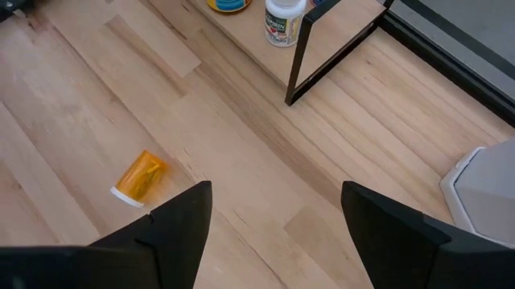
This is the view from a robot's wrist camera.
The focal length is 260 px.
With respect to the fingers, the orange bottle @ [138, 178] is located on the left.
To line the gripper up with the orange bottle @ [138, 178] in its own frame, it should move 16.2 centimeters to the left and 10.2 centimeters down.
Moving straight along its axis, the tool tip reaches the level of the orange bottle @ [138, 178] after 20.5 centimeters.
